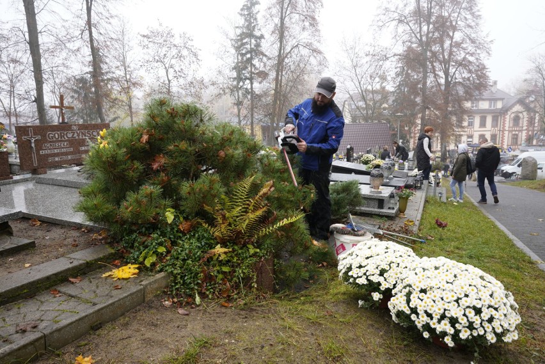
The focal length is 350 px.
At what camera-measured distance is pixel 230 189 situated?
3709mm

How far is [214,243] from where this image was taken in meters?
3.29

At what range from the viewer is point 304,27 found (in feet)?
77.6

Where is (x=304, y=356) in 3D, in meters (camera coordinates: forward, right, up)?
(2.35, 0.21, -1.18)

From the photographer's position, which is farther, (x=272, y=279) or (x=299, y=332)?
(x=272, y=279)

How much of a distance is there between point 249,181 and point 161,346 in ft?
5.52

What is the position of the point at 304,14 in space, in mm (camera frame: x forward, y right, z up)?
(23359, 2178, 11298)

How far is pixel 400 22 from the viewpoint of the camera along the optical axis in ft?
87.4

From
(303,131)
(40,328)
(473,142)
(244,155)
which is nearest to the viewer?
(40,328)

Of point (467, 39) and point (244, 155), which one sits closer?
point (244, 155)

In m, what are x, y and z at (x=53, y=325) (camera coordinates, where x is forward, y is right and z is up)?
(2.26, -1.43, -0.93)

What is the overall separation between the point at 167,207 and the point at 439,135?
2988 cm

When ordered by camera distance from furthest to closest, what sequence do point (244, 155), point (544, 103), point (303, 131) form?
point (544, 103), point (303, 131), point (244, 155)

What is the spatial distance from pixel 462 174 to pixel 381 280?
8652 mm

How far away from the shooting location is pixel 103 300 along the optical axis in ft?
8.56

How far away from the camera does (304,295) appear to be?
3320 mm

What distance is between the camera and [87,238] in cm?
387

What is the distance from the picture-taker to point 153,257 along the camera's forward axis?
317 cm

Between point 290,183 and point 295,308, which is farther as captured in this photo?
point 290,183

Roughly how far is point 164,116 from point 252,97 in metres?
24.1

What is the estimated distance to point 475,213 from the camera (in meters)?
8.86

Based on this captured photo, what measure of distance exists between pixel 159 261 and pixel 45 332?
1.10m

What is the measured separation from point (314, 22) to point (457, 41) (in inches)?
525
